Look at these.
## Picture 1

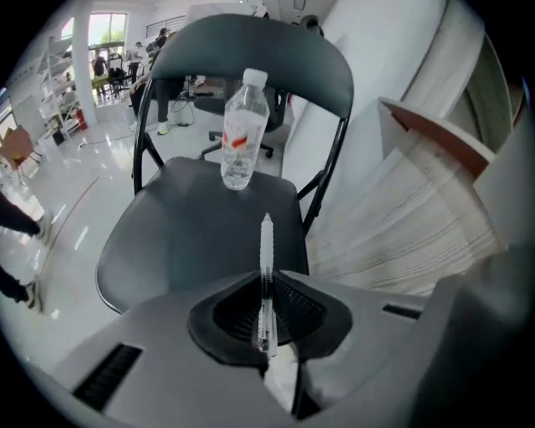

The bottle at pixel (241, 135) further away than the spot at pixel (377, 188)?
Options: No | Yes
No
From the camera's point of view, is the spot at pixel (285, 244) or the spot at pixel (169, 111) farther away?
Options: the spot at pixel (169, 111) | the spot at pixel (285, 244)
the spot at pixel (169, 111)
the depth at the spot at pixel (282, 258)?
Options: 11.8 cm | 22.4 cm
22.4 cm
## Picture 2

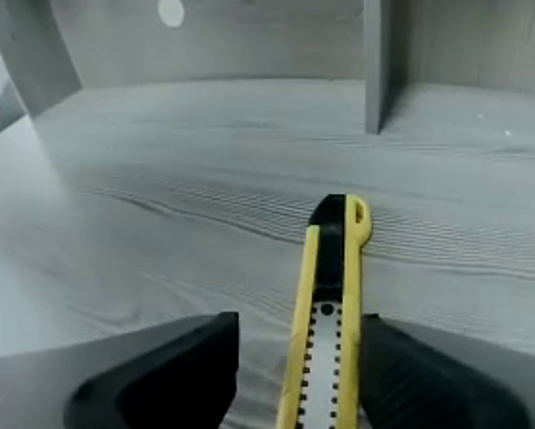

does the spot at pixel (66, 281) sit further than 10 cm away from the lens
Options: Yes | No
Yes
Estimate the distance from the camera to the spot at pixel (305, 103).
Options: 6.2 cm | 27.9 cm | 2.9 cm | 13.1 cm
27.9 cm
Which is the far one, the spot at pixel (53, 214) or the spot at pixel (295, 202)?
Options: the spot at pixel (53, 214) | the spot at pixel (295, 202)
the spot at pixel (53, 214)
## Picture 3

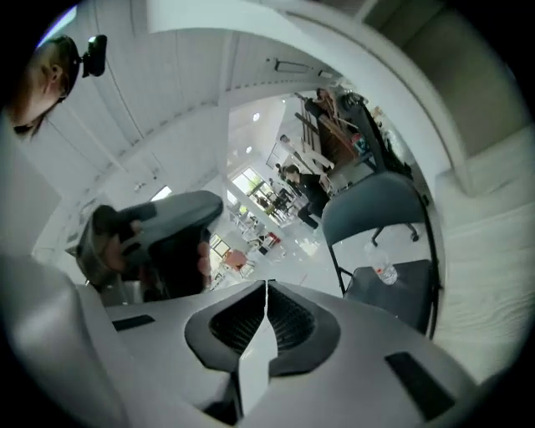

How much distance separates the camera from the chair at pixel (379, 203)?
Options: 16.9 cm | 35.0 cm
35.0 cm
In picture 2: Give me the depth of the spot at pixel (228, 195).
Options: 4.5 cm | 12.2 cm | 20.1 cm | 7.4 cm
20.1 cm
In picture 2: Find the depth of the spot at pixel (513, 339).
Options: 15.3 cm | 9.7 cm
9.7 cm
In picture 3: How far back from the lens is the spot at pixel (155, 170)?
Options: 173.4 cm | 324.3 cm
173.4 cm
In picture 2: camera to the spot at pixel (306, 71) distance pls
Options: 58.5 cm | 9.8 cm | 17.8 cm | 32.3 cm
32.3 cm
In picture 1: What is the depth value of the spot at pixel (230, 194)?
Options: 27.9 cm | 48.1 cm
27.9 cm
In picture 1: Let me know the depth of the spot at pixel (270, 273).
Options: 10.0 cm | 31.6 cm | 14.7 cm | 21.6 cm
10.0 cm
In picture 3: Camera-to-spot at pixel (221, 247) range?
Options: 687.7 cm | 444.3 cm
444.3 cm
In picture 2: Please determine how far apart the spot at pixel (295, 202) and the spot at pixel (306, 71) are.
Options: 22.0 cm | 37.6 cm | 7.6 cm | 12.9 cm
22.0 cm
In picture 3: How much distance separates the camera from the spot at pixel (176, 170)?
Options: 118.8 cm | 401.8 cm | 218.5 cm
218.5 cm
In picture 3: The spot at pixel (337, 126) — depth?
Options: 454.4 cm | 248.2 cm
248.2 cm
